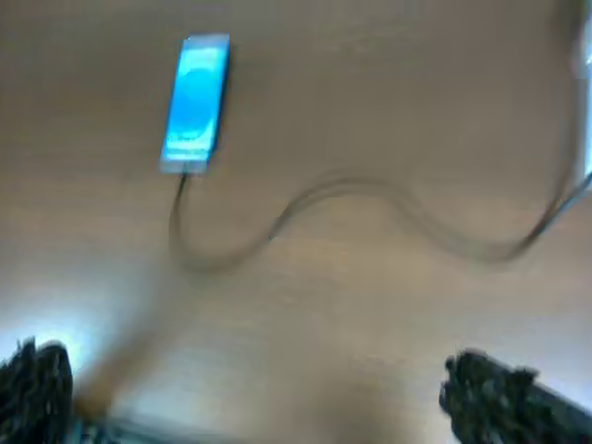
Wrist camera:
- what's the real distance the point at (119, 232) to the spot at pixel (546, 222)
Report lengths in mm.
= 506
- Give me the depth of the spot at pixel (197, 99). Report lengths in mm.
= 527
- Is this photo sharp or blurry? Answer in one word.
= Blurry
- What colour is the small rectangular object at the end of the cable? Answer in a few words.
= Bright blue
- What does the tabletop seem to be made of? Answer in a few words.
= Brown wood or wood laminate
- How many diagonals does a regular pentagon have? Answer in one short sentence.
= A regular pentagon has five diagonals.
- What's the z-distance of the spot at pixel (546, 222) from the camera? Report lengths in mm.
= 411
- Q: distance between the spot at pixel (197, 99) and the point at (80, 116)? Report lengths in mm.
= 207
